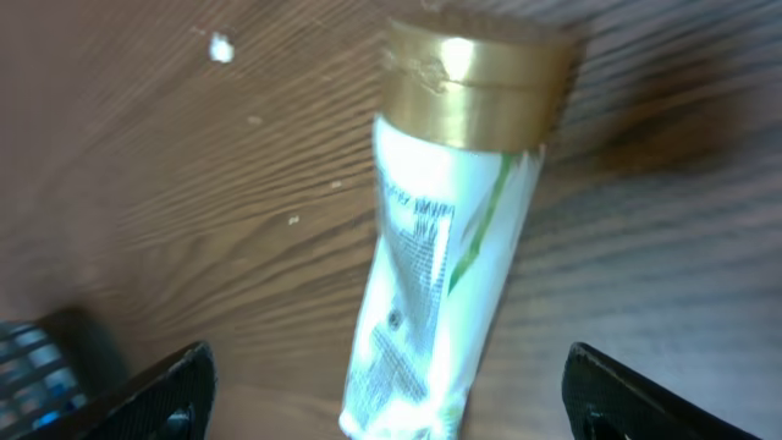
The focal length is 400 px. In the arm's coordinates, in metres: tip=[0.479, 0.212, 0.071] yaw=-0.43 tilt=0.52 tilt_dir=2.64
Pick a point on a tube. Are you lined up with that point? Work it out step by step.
Tube: pixel (477, 69)
Where the gripper would land: (442, 295)
Error right in the picture ≈ 0.005 m
Error up in the picture ≈ 0.066 m
Picture right, in the arm's axes = (cos(yaw), sin(yaw)) = (cos(-0.43), sin(-0.43)) = (0.909, -0.417)
Picture up, in the arm's axes = (-sin(yaw), cos(yaw)) = (0.417, 0.909)
Move = error right * picture right + error up * picture up = 0.005 * (0.909, -0.417) + 0.066 * (0.417, 0.909) = (0.032, 0.058) m
Target = tip + move = (0.479, 0.212) + (0.032, 0.058) = (0.511, 0.270) m
Length of the move = sqrt(0.032^2 + 0.058^2) = 0.066 m
Lined up (within 0.02 m)? 0.066 >= 0.02, so no
